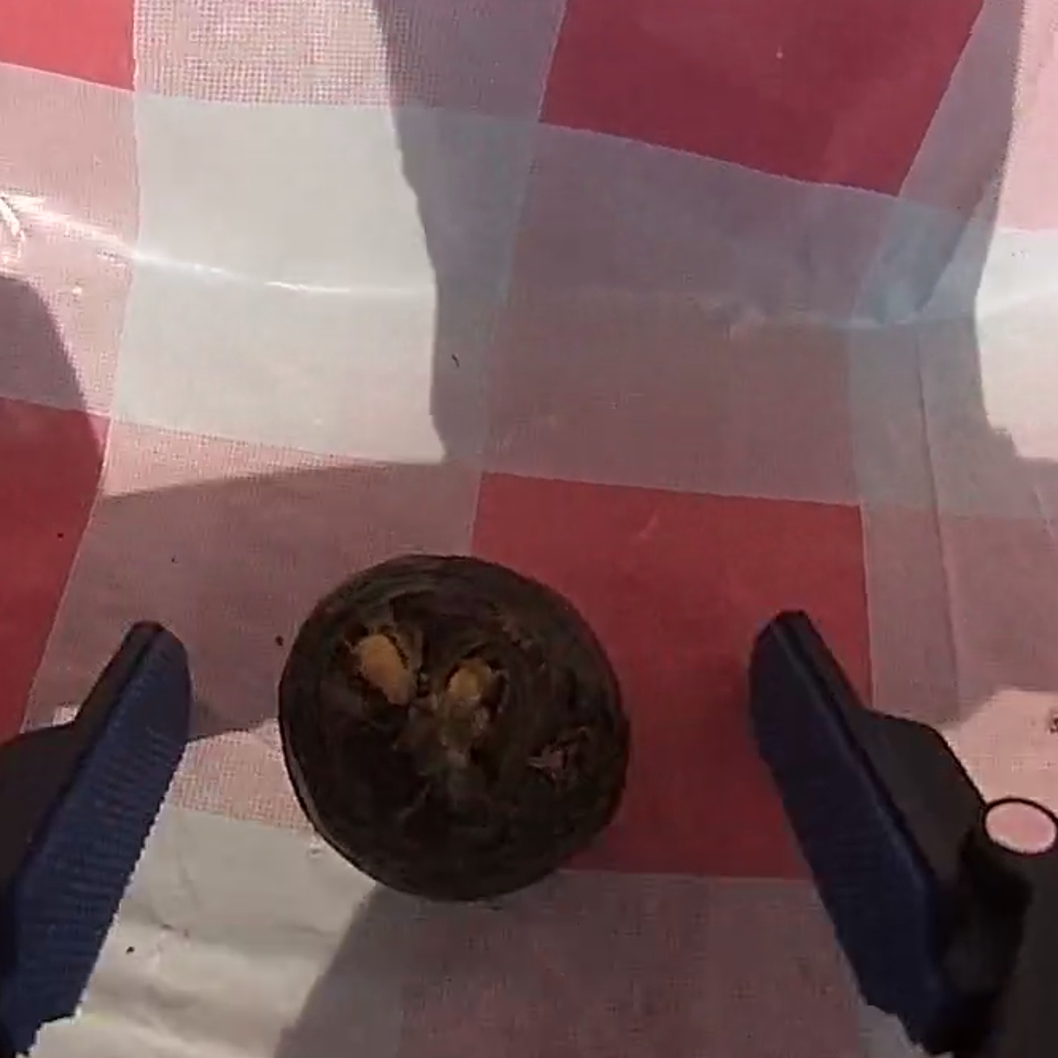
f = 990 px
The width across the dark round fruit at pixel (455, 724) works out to 38 millimetres.
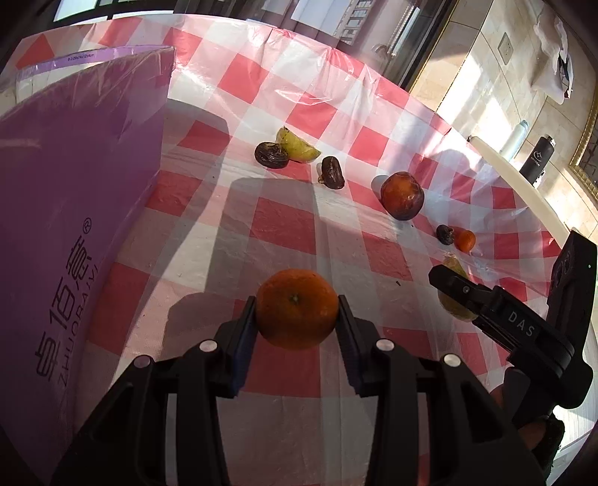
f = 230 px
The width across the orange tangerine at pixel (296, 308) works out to 37 millimetres.
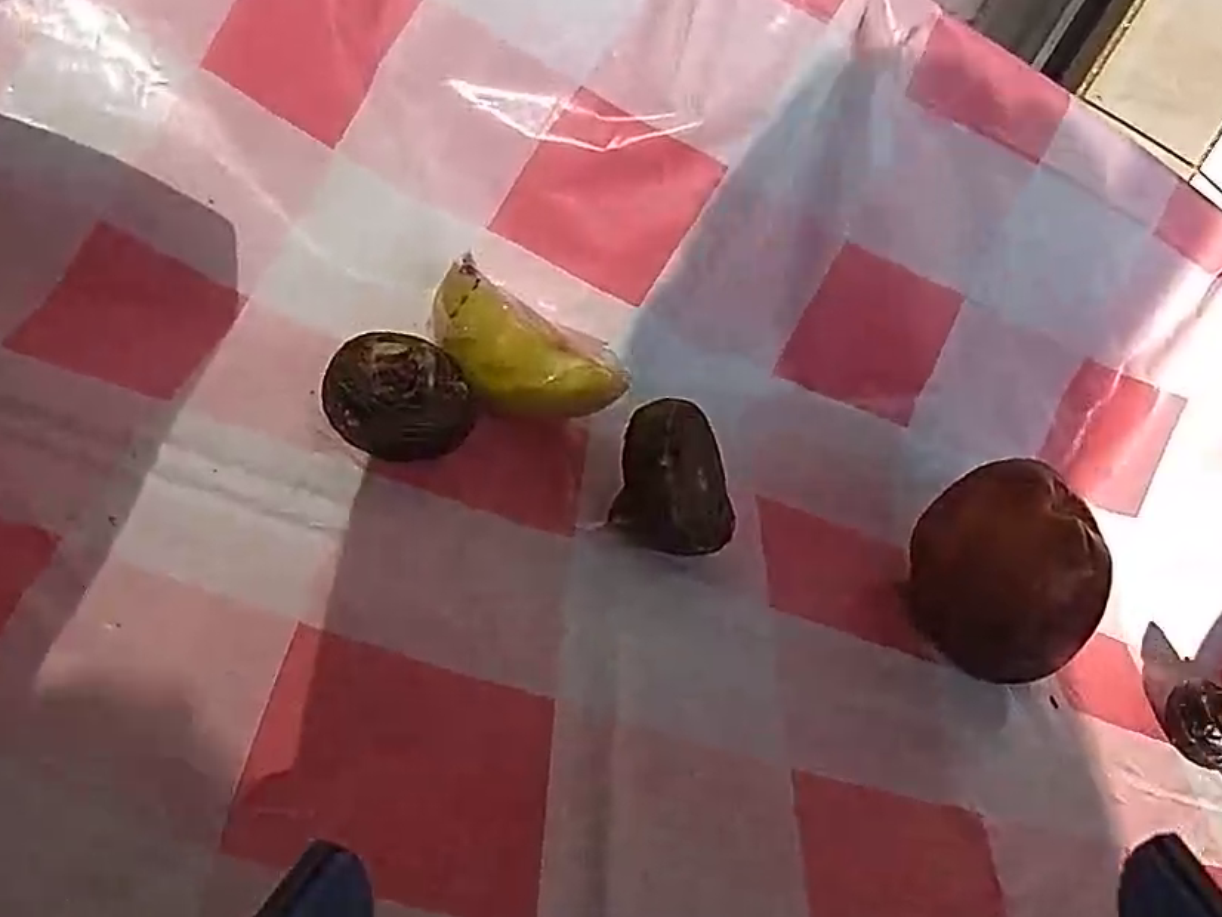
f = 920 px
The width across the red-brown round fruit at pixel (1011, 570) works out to 64 millimetres.
